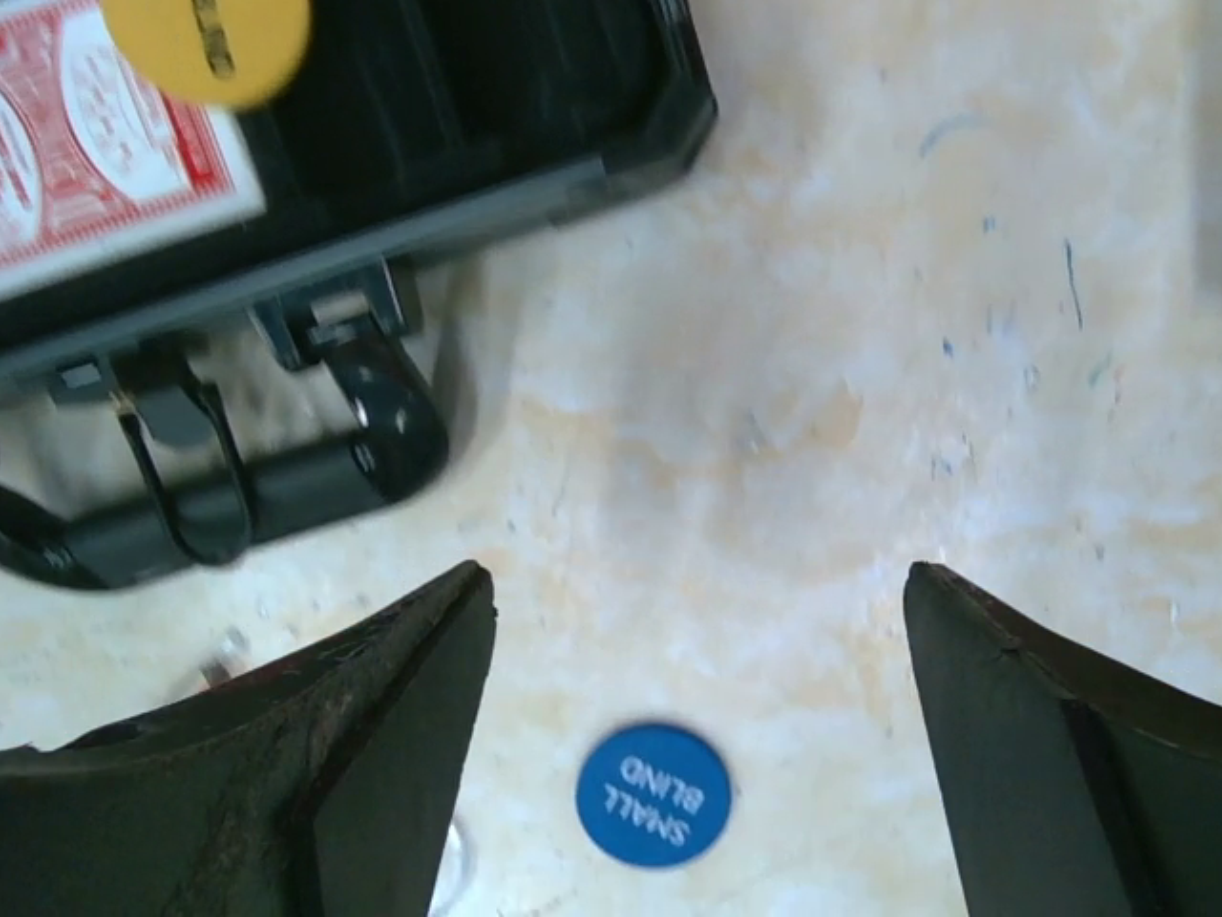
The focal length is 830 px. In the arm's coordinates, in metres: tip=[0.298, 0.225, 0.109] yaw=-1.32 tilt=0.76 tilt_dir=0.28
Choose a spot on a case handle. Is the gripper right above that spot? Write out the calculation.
Case handle: pixel (241, 478)
Where the gripper would land: (719, 497)
Offset right in the picture: about -0.128 m
Offset up in the picture: about 0.008 m
Picture right, in the arm's axes = (cos(yaw), sin(yaw)) = (cos(-1.32), sin(-1.32)) = (0.248, -0.969)
Picture up, in the arm's axes = (-sin(yaw), cos(yaw)) = (0.969, 0.248)
Move = offset right * picture right + offset up * picture up = -0.128 * (0.248, -0.969) + 0.008 * (0.969, 0.248) = (-0.024, 0.126) m
Target = tip + move = (0.298, 0.225) + (-0.024, 0.126) = (0.274, 0.351) m
Distance to move = sqrt((-0.024)^2 + 0.126^2) = 0.128 m
Lined up (within 0.02 m)? 0.128 >= 0.02, so no
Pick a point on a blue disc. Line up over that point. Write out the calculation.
Blue disc: pixel (653, 793)
Where the gripper would land: (719, 497)
Offset right in the picture: about -0.021 m
Offset up in the picture: about -0.094 m
Picture right, in the arm's axes = (cos(yaw), sin(yaw)) = (cos(-1.32), sin(-1.32)) = (0.248, -0.969)
Picture up, in the arm's axes = (-sin(yaw), cos(yaw)) = (0.969, 0.248)
Move = offset right * picture right + offset up * picture up = -0.021 * (0.248, -0.969) + (-0.094) * (0.969, 0.248) = (-0.096, -0.003) m
Target = tip + move = (0.298, 0.225) + (-0.096, -0.003) = (0.202, 0.222) m
Distance to move = sqrt((-0.096)^2 + (-0.003)^2) = 0.096 m
Lined up to begin with (within 0.02 m)? 0.096 >= 0.02, so no
